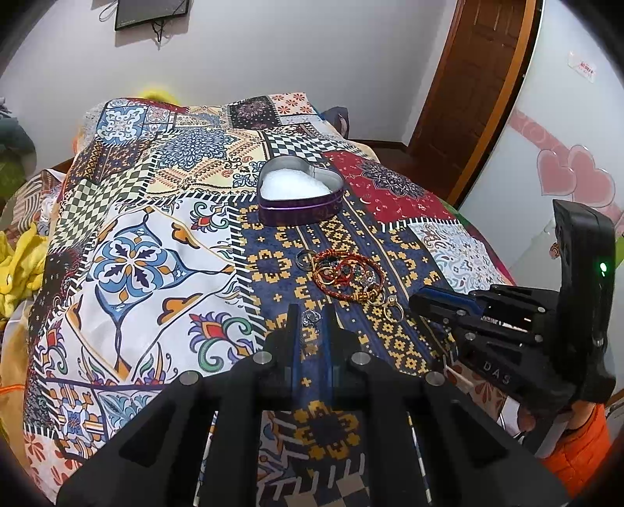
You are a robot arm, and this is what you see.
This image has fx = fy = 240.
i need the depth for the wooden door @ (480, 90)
Looks like 112.9 cm.
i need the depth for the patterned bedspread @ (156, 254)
Looks like 17.5 cm.
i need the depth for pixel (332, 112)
Looks like 133.6 cm.
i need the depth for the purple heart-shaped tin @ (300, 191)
Looks like 26.3 cm.
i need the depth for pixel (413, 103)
Looks like 171.5 cm.
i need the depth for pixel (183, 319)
Looks like 13.6 cm.
